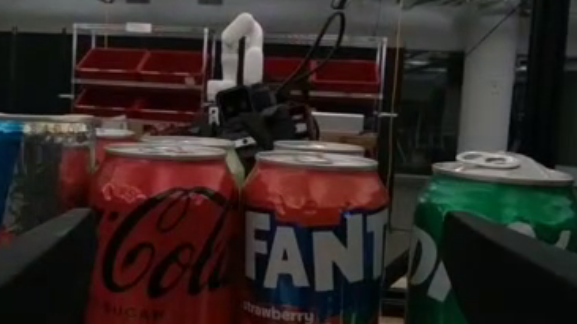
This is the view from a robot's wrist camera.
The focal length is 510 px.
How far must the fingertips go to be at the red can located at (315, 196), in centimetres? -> 9.5
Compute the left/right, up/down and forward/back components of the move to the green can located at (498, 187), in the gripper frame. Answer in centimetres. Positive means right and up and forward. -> [9.8, -3.0, 9.1]
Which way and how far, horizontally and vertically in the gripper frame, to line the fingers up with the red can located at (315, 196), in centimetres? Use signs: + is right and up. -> [2.3, -3.2]
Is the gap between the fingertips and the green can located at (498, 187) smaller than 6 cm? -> No.
